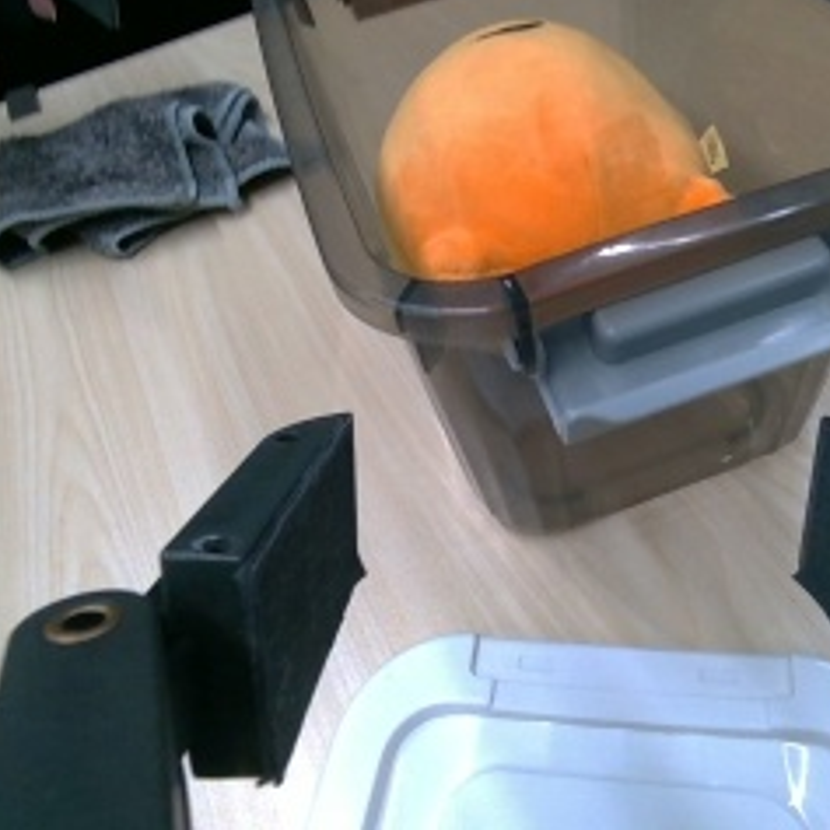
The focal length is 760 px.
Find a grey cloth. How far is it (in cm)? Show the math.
Pixel: (155, 162)
Opposite edges: (101, 107), (147, 239)
Size in the image = √((147 − 101)² + (239 − 107)²) = 140 px
Physical size ≈ 7.7 cm
Depth = focal length × physical size ÷ size in the image = 760 × 7.7 ÷ 140 = 41.8 cm
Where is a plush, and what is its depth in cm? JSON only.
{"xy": [541, 155], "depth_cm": 23.9}
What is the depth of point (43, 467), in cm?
31.9
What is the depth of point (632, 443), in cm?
23.1
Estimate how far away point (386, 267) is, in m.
0.165
